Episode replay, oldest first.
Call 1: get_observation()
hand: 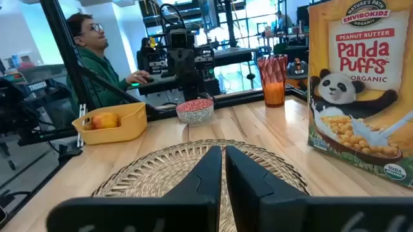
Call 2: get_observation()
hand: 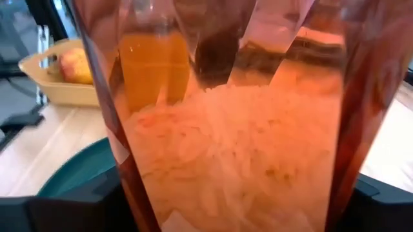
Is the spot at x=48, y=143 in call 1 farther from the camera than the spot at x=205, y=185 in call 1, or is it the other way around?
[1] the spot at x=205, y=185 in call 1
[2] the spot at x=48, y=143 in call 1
2
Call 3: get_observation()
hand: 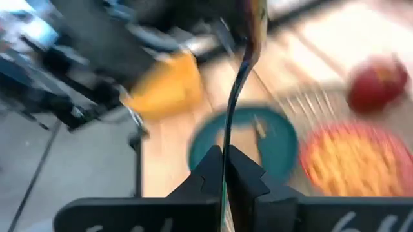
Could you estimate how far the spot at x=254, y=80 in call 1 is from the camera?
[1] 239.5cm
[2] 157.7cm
2
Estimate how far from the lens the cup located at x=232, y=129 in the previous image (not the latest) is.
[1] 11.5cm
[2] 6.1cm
2
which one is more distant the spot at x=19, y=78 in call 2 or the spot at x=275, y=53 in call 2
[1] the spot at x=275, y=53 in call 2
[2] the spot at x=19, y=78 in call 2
2
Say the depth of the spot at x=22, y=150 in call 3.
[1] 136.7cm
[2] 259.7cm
2
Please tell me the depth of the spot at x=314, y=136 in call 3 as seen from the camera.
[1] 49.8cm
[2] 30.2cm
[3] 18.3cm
2
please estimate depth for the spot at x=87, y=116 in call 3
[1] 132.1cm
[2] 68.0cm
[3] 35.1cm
2
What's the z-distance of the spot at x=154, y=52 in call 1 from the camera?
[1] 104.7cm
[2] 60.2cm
2
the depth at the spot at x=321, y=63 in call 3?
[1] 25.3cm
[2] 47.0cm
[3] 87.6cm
2
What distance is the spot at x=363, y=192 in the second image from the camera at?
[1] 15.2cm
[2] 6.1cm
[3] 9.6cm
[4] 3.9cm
2
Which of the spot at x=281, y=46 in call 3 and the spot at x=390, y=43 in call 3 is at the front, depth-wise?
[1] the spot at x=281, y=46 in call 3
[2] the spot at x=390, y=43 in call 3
2
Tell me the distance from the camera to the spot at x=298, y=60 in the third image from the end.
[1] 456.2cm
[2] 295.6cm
2
